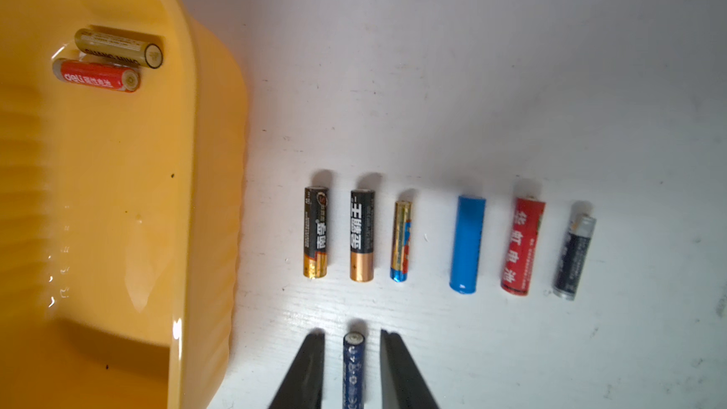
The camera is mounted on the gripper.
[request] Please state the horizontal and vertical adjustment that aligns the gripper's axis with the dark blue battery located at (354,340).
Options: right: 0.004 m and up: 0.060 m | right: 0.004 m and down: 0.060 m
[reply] right: 0.004 m and down: 0.060 m
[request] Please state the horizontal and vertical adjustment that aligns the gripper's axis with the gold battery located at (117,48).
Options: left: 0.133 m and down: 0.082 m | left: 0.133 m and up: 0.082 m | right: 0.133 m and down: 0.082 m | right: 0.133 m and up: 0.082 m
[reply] left: 0.133 m and up: 0.082 m
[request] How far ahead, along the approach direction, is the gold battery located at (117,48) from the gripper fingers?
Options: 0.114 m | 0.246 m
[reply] 0.114 m
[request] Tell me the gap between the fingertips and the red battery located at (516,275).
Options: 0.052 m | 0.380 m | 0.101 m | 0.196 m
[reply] 0.101 m
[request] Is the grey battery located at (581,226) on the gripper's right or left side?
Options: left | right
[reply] right
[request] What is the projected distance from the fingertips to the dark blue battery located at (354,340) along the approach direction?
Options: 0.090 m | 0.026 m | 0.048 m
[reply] 0.048 m
